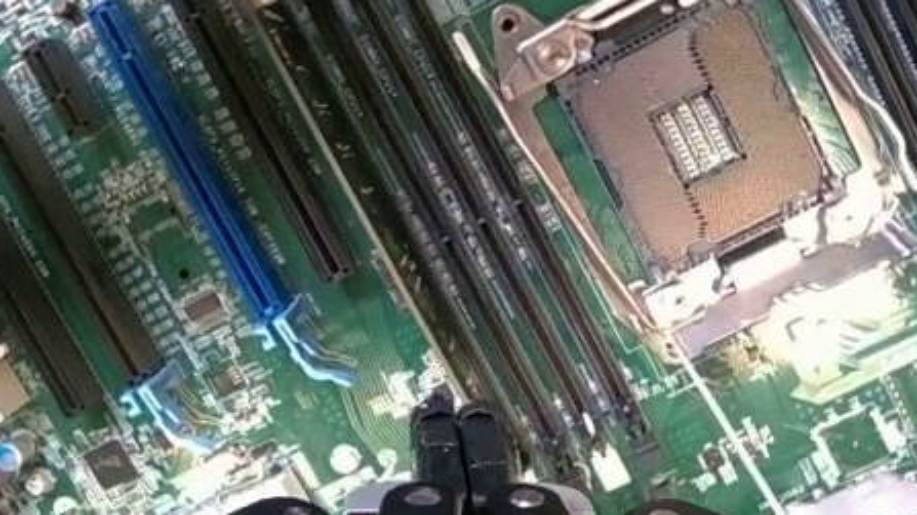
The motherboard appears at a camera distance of 218 millimetres.
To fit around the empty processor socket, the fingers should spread 48 millimetres.
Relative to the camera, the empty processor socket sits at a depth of 202 millimetres.
